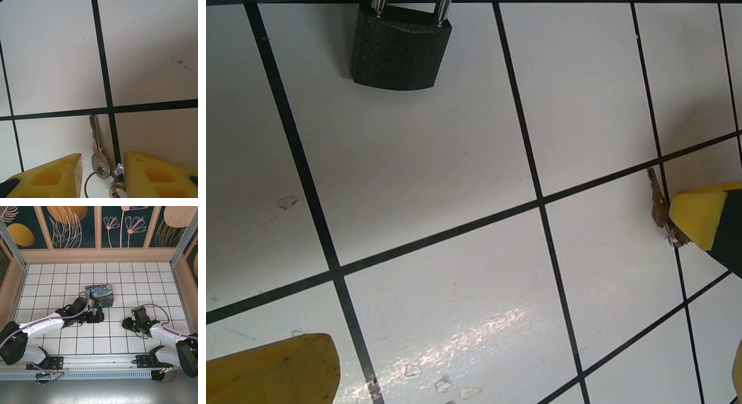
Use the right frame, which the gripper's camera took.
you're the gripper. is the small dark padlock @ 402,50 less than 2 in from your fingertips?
nope
